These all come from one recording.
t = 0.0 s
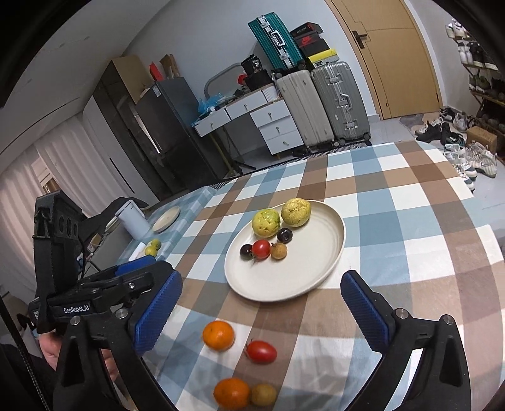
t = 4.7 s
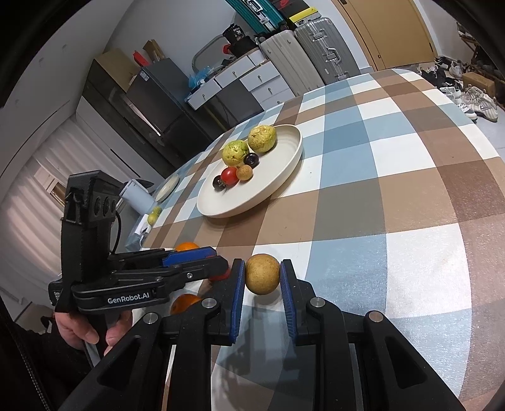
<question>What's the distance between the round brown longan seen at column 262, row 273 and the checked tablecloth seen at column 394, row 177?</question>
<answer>0.15 m</answer>
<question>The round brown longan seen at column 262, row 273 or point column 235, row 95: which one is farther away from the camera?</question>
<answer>point column 235, row 95</answer>
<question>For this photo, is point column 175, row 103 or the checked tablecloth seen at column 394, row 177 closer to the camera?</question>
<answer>the checked tablecloth seen at column 394, row 177</answer>
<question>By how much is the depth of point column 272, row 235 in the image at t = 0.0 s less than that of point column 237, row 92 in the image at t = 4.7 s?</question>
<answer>1.60 m</answer>
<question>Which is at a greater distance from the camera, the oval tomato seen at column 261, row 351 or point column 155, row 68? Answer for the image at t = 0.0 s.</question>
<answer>point column 155, row 68</answer>
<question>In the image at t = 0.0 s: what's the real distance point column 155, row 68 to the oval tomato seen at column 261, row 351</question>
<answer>2.97 m</answer>
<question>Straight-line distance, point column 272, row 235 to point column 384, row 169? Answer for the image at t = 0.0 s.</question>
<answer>0.29 m</answer>
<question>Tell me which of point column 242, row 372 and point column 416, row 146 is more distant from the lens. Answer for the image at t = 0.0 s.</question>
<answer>point column 416, row 146</answer>
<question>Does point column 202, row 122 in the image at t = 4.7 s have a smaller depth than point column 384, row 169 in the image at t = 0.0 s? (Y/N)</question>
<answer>N</answer>
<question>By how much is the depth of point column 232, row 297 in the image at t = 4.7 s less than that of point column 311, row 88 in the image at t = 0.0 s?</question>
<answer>1.28 m</answer>
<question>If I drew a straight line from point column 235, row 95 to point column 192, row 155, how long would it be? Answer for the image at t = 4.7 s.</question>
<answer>0.98 m</answer>
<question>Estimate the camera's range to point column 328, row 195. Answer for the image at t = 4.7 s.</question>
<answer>0.20 m</answer>
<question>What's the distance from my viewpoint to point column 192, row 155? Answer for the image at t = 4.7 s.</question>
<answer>2.42 m</answer>
